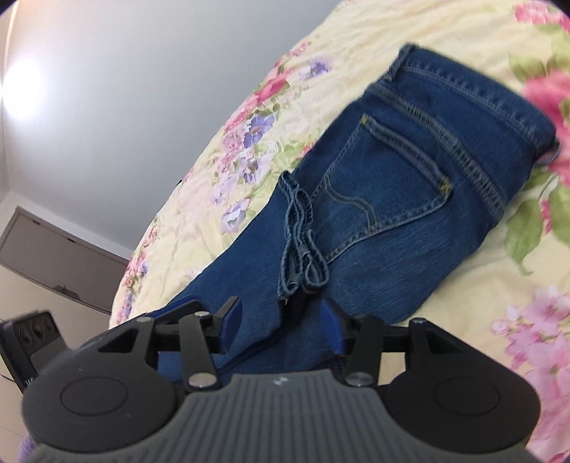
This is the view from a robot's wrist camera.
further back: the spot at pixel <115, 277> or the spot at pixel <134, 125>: The spot at pixel <115, 277>.
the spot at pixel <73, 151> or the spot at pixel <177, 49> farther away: The spot at pixel <73, 151>.
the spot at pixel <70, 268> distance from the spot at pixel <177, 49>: 2.49 m.
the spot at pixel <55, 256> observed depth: 2.20 m.
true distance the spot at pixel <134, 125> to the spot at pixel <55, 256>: 1.81 m.
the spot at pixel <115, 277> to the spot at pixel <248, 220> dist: 3.04 m.
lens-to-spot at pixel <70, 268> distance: 2.29 m.
